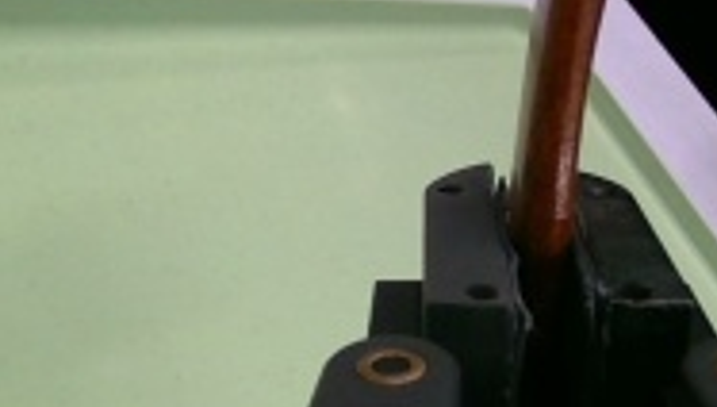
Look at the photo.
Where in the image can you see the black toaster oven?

not in view

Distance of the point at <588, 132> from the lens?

0.374 metres

